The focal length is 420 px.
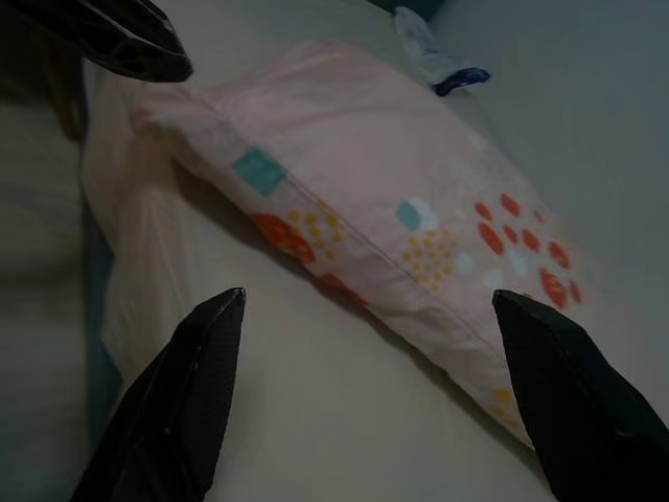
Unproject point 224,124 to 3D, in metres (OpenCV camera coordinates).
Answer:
(-0.084, -0.089, 0.318)

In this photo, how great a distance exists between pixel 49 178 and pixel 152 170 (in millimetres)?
580

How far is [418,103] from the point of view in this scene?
48.1 cm

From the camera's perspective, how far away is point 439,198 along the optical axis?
0.395 m

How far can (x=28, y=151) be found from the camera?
0.853m

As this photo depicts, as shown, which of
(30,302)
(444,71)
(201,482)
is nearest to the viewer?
(201,482)

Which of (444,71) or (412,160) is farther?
(444,71)

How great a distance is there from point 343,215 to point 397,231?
0.050 meters

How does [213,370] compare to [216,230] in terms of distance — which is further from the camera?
[216,230]

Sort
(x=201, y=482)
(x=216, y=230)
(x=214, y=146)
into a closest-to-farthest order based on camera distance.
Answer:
1. (x=201, y=482)
2. (x=214, y=146)
3. (x=216, y=230)

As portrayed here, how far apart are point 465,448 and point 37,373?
785 mm

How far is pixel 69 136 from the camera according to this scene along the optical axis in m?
0.900

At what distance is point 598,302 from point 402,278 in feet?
0.893

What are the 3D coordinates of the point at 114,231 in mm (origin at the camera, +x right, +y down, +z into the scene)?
(-280, -15, 534)

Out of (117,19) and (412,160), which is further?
(412,160)

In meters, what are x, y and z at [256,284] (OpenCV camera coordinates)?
(-0.074, 0.039, 0.396)

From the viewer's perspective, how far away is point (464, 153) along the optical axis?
47.0 centimetres

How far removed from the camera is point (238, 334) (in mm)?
110

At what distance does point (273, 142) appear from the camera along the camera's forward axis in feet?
1.073

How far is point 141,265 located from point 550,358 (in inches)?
16.19

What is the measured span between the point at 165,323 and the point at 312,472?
0.174 m

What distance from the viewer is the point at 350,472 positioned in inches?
14.02

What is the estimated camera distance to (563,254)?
481 millimetres
